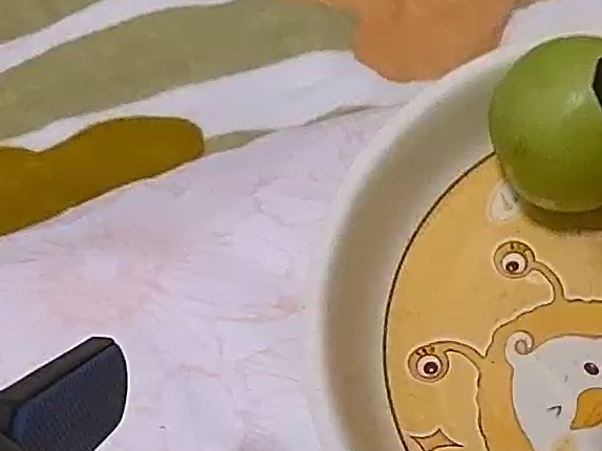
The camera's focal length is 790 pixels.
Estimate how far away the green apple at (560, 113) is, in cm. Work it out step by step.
Physical size ≈ 5.1 cm
Endpoints: (533, 49), (599, 207)
Size in pixels = √((599 − 533)² + (207 − 49)²) = 171 px
Depth = focal length × physical size ÷ size in pixels = 790 × 5.1 ÷ 171 = 23.6 cm
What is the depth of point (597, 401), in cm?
21.2
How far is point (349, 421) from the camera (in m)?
0.19
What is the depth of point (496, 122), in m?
0.23
